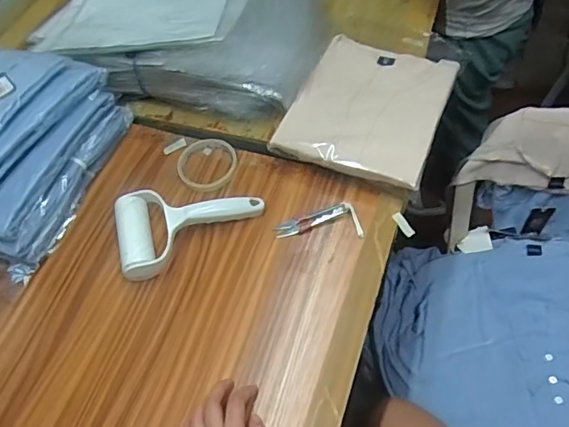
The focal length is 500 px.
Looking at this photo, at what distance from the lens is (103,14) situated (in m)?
0.819

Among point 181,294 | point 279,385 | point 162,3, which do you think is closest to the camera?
point 279,385

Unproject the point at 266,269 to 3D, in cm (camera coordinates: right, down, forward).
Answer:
(-2.3, 7.2, 64.0)

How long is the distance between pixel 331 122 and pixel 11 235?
0.431 metres

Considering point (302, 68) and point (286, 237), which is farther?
point (302, 68)

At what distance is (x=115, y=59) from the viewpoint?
0.748 meters

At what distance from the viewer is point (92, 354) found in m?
0.599

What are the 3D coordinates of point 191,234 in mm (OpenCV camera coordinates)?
(-124, 28, 672)

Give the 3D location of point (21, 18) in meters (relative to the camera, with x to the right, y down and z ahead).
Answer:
(-0.445, -0.330, 0.855)

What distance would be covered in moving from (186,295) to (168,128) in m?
0.283

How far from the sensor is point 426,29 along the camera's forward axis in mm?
839

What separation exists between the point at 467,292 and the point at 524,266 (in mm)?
115

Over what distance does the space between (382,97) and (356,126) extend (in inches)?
2.92

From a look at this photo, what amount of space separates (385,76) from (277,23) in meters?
0.182

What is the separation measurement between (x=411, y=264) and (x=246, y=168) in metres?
0.444

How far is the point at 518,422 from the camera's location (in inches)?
32.63

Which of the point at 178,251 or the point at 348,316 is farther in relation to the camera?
the point at 178,251

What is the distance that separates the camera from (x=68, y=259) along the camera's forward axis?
2.185 feet

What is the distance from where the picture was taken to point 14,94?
0.655 meters

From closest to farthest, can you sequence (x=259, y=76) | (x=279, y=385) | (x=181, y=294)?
(x=279, y=385) < (x=181, y=294) < (x=259, y=76)

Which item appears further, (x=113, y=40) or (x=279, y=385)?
(x=113, y=40)

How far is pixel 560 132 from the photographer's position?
2.766 feet

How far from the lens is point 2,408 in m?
0.577
